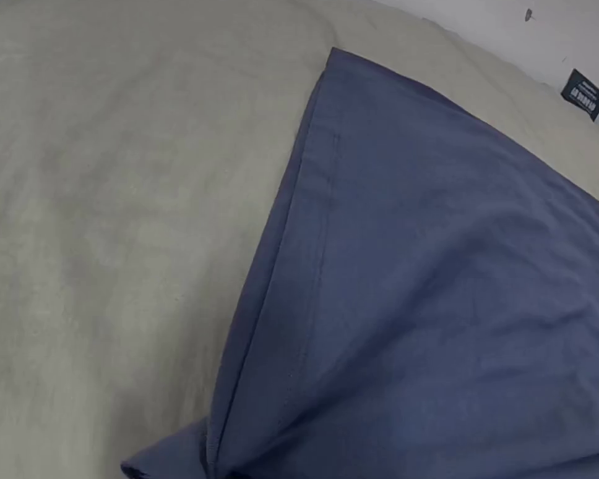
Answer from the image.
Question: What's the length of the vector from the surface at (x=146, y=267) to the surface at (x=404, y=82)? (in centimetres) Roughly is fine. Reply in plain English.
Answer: Just about 30 cm.

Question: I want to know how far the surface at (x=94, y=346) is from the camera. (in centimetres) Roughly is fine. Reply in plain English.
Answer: 11 cm from the camera.

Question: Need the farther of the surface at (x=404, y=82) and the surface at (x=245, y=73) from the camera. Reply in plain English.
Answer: The surface at (x=404, y=82).

